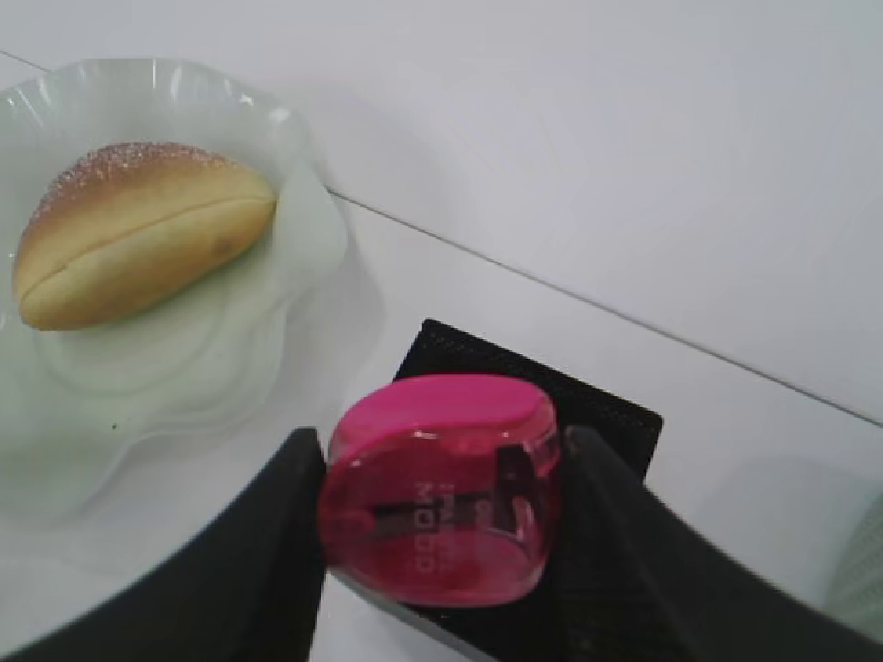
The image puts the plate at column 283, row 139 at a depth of 12.9 in.
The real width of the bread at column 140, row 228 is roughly 2.7 in.
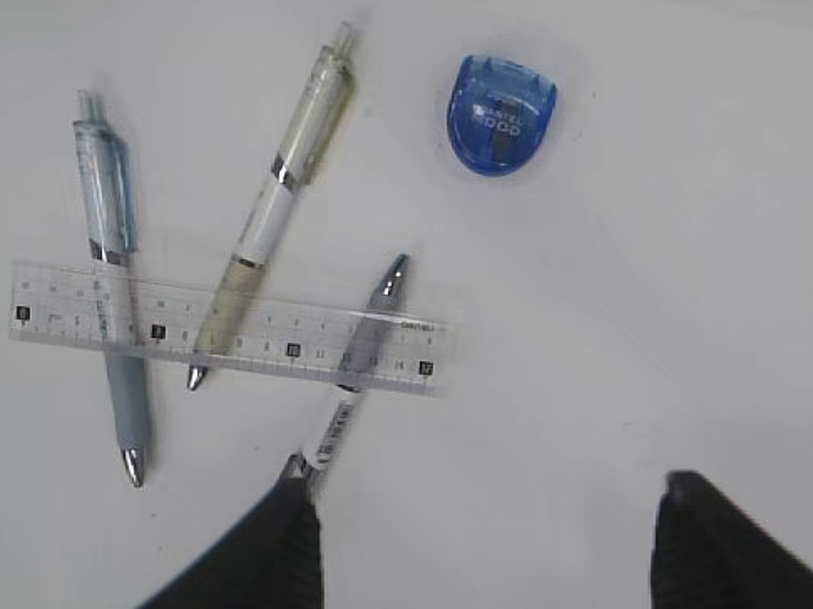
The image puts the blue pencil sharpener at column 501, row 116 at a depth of 11.4 in.
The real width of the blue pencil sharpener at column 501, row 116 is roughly 1.4 in.
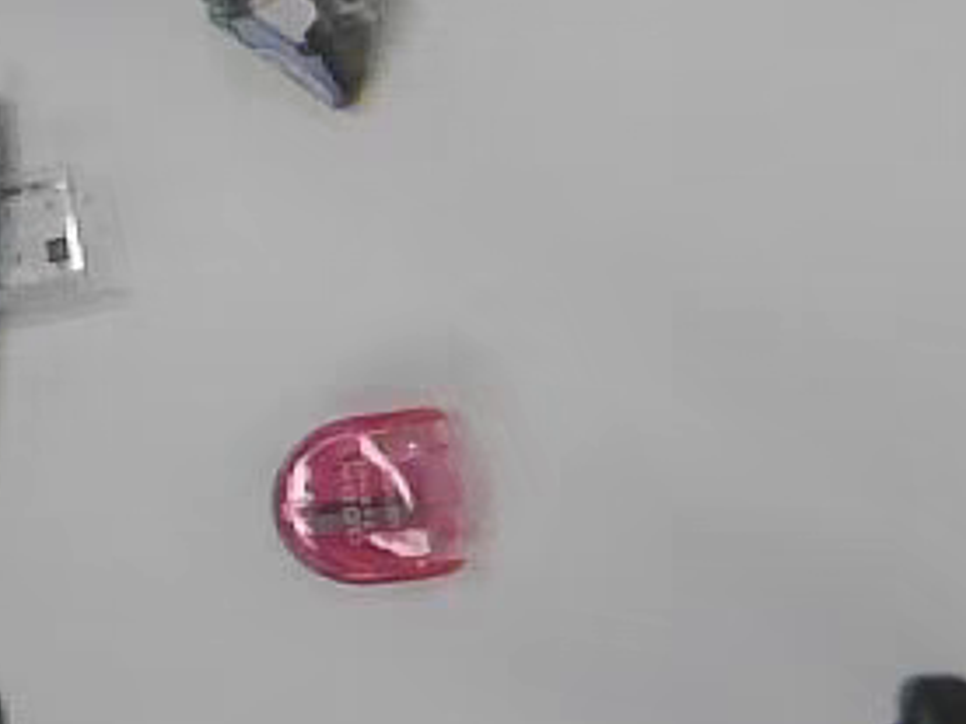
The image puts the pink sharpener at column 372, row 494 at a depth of 14.4 in.
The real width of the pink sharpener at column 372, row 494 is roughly 1.6 in.
